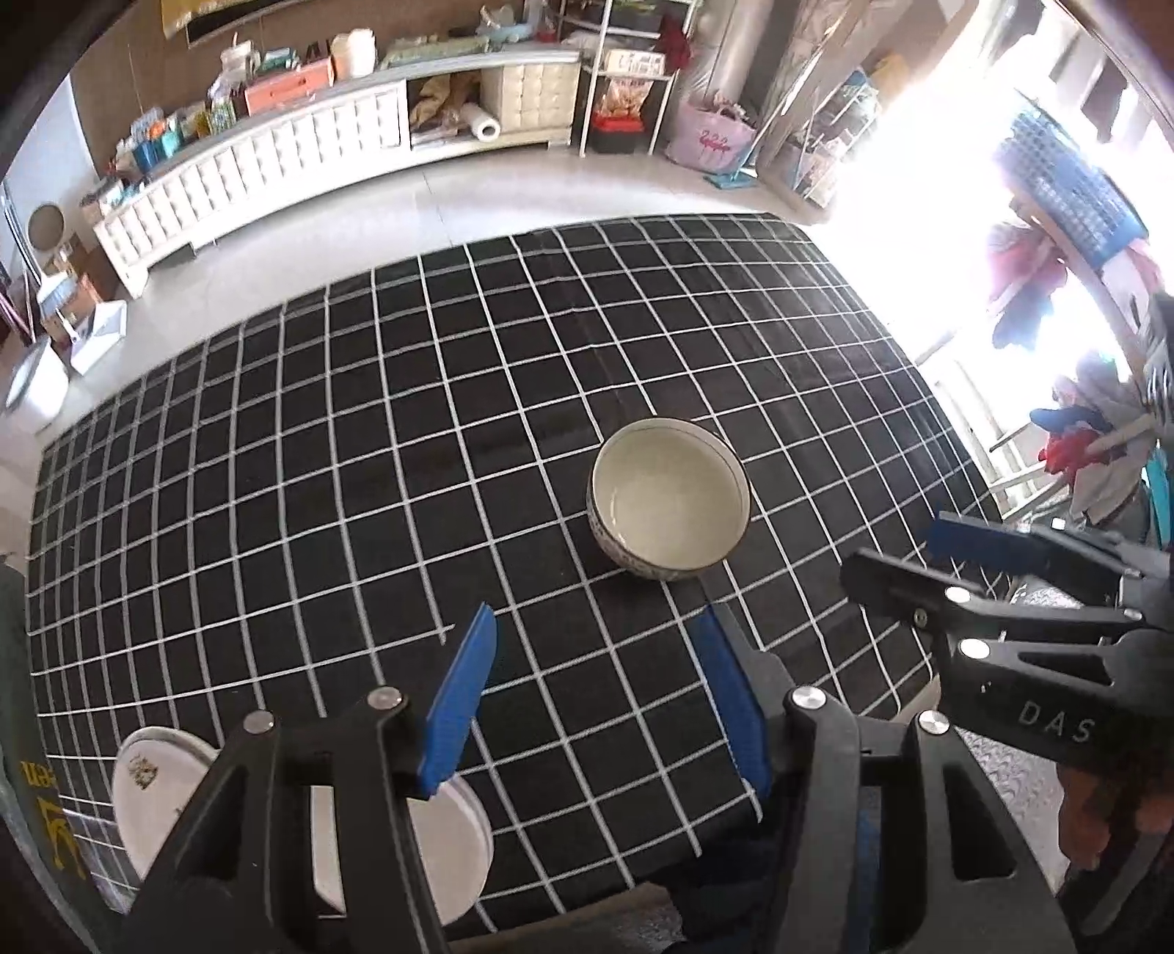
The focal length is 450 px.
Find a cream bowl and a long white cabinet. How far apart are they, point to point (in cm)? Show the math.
Cream bowl: at (670, 500), depth ~ 29.1 cm
Long white cabinet: at (294, 162), depth ~ 86.6 cm
Difference across the image ~ 141.0 cm
Depth difference = 86.6 - 29.1 = 57.5 cm
Distance = sqrt(difference across the image**2 + depth difference**2) = sqrt(141.0**2 + 57.5**2) = 152.3 cm
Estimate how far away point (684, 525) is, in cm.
27.8
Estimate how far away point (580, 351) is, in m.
0.372
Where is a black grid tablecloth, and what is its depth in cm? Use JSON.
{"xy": [367, 441], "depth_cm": 31.3}
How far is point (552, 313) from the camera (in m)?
0.385
